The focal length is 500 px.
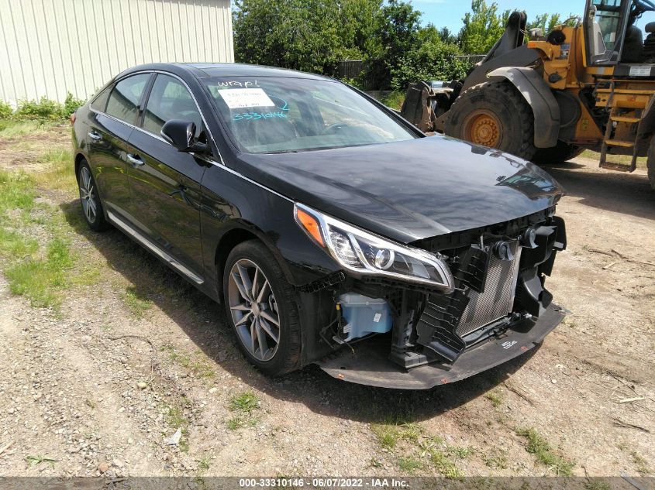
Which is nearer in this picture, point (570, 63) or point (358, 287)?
point (358, 287)

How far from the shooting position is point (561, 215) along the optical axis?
239 inches

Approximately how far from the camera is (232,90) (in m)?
3.40

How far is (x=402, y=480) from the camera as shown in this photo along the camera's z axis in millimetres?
2223

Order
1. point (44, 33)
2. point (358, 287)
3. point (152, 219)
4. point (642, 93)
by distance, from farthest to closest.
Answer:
point (44, 33) → point (642, 93) → point (152, 219) → point (358, 287)

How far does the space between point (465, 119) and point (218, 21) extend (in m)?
9.34

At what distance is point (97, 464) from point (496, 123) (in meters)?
7.44

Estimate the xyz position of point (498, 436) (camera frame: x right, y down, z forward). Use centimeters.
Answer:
(85, 96, 249)

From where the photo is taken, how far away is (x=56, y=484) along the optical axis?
7.07 ft

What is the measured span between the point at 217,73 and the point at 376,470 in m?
2.81

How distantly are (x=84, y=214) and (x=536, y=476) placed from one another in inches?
189

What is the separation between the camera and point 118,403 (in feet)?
8.77

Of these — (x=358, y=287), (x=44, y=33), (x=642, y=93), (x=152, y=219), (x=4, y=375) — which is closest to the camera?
(x=358, y=287)

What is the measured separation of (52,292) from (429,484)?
10.3 ft

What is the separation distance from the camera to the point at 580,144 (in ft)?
25.3

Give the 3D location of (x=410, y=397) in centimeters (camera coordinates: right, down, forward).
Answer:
(45, 84, 274)

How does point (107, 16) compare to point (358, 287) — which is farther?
point (107, 16)

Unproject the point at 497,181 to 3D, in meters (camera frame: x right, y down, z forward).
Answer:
(0.98, -0.37, 2.90)

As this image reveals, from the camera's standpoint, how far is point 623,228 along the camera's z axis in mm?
5629

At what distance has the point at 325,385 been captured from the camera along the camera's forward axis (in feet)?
9.27

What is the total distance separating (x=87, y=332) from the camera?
3346mm

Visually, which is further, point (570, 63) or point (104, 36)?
point (104, 36)

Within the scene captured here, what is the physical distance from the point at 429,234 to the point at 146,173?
233cm
